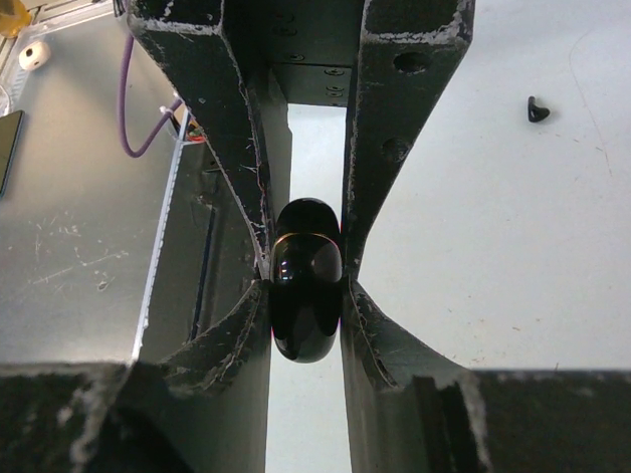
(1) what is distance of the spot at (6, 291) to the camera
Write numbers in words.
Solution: fifty-two centimetres
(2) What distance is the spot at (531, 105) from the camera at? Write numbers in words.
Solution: forty centimetres
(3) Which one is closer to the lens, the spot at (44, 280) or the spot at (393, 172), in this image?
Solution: the spot at (393, 172)
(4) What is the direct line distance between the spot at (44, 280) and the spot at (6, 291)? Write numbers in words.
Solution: six centimetres
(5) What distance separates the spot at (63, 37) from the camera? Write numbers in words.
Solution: seventy-three centimetres
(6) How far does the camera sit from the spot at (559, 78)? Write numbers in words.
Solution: forty-one centimetres
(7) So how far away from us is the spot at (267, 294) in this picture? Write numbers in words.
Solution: thirteen centimetres
